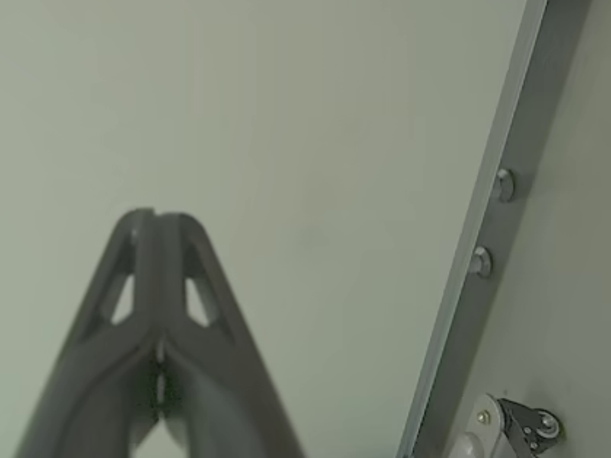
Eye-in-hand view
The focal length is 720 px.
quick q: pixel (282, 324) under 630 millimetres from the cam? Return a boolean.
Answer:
false
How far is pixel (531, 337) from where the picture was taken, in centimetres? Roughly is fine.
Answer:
It's roughly 86 centimetres from the lens.
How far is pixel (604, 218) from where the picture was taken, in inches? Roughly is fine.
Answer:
About 29 inches from the camera.
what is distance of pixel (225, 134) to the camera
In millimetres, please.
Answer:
Around 680 millimetres.
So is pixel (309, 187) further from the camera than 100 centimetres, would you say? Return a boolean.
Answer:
false
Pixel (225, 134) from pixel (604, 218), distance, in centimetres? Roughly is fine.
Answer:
The distance is about 36 centimetres.
